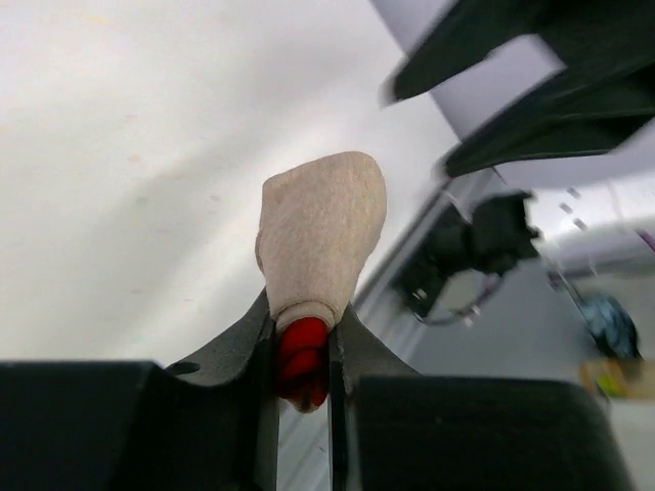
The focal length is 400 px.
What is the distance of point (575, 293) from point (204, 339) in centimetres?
76.4

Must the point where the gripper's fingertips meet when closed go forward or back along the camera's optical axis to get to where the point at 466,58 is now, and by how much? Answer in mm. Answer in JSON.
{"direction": "forward", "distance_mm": 19}

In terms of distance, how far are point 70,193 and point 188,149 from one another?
0.372ft

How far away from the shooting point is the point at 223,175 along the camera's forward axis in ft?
1.32

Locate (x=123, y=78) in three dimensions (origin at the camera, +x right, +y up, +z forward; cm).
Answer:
(-18.6, 15.6, 36.4)

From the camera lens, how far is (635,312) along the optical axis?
0.79 metres

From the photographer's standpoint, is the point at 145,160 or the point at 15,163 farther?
the point at 145,160

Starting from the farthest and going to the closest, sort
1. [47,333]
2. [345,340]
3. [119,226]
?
[119,226] > [47,333] > [345,340]

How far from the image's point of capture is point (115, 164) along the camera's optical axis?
341 mm

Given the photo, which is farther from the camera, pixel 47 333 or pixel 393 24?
pixel 393 24

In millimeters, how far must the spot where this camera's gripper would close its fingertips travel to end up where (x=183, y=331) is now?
228

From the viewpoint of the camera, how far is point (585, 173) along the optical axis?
66.1cm

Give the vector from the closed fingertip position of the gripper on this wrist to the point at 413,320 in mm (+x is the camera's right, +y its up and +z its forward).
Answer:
(119, -75, 363)

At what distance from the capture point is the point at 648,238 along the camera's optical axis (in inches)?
25.70

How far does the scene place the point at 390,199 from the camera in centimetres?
55.0

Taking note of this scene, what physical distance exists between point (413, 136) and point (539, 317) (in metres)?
0.40

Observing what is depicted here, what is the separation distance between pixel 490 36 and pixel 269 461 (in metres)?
0.17

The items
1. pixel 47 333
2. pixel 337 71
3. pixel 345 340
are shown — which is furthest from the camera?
pixel 337 71

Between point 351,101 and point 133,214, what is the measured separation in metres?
0.34

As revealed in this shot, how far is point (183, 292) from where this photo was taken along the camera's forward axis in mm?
347

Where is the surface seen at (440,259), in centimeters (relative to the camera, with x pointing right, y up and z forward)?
(15.2, -1.5, 53.1)

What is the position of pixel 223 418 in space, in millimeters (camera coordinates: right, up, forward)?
(-11, -18, 42)

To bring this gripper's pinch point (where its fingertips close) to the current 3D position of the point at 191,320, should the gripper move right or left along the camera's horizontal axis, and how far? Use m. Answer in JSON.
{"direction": "left", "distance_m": 0.110}

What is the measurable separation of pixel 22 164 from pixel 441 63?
308 mm

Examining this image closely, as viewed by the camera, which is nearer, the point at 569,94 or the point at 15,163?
the point at 569,94

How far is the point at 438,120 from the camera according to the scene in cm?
68.4

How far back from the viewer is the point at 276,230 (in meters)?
0.12
